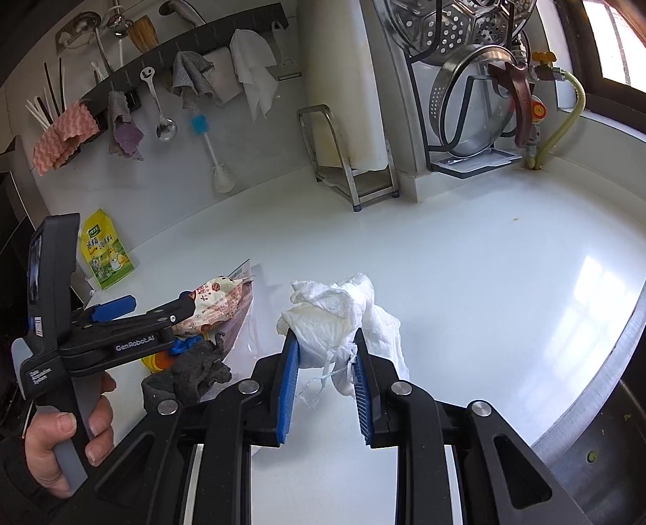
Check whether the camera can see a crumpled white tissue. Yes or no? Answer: Yes.
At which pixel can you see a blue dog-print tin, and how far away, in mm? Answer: No blue dog-print tin in view.
